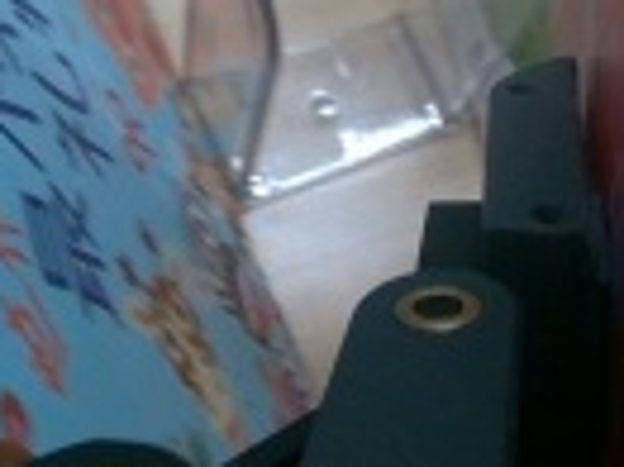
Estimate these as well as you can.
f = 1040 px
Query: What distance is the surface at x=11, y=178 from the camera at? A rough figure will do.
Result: It's about 18 cm away.
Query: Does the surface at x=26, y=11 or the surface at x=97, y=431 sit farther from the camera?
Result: The surface at x=26, y=11 is the more distant one.
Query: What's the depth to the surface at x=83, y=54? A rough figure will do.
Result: About 25 cm.
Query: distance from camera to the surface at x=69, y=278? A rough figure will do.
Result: I'd estimate 19 cm.
